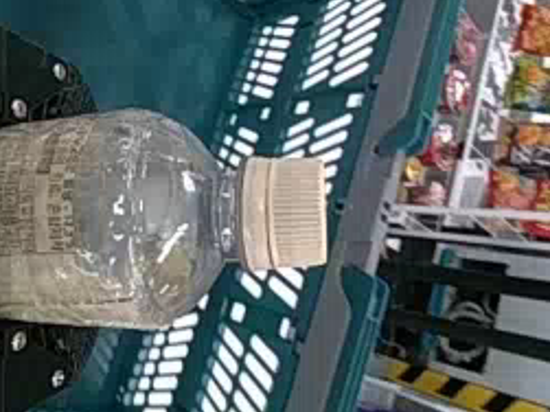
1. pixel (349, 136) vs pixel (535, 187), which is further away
Pixel (535, 187)
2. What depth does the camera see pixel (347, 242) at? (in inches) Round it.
12 inches
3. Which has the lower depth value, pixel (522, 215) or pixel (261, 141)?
Pixel (261, 141)
